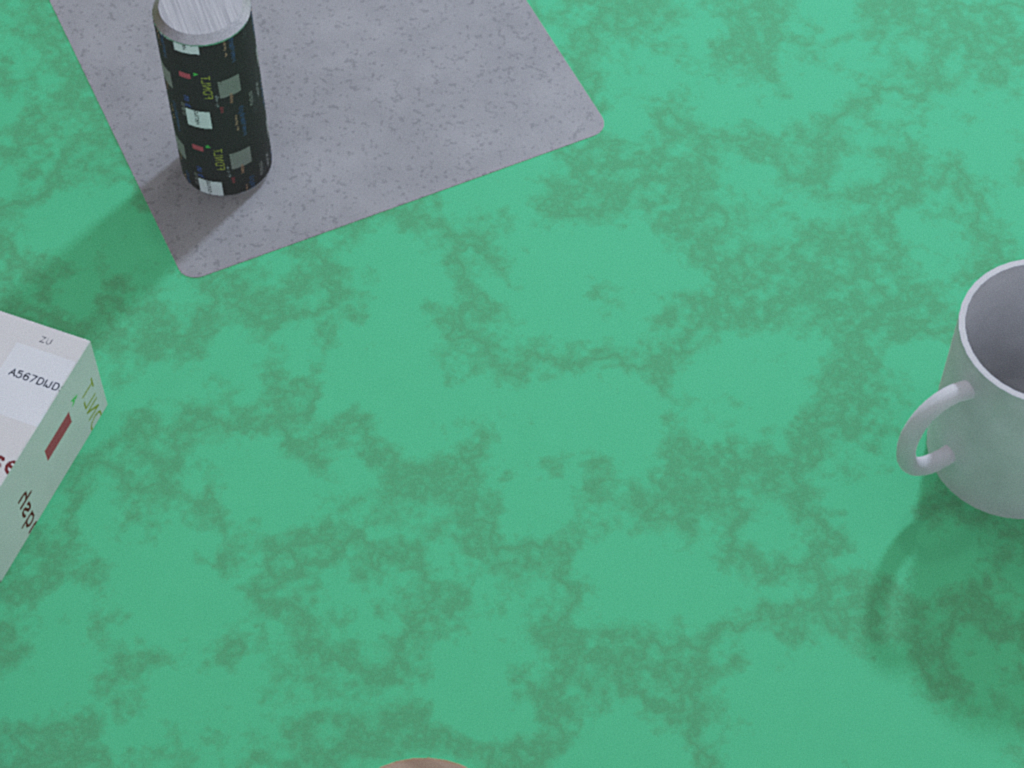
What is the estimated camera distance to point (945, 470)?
1.16 m

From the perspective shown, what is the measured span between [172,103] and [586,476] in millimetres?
312

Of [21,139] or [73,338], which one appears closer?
[73,338]

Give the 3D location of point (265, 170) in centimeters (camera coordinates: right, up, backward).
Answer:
(-14.3, 12.4, -128.2)

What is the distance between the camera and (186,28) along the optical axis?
117.5cm

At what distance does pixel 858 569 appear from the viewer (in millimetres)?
1142

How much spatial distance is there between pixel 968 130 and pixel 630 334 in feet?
0.83

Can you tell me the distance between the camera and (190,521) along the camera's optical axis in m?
1.16

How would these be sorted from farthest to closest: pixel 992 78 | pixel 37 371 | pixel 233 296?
1. pixel 992 78
2. pixel 233 296
3. pixel 37 371

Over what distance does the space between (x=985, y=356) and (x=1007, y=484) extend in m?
0.08

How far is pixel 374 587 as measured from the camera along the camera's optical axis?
1.14m

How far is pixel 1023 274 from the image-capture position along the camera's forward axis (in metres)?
1.13

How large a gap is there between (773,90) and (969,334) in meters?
0.25

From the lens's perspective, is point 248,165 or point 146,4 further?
point 146,4

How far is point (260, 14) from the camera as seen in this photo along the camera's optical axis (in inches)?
53.75

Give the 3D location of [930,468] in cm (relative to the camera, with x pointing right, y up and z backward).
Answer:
(21.6, -4.4, -114.3)

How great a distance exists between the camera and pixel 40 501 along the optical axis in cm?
115.4
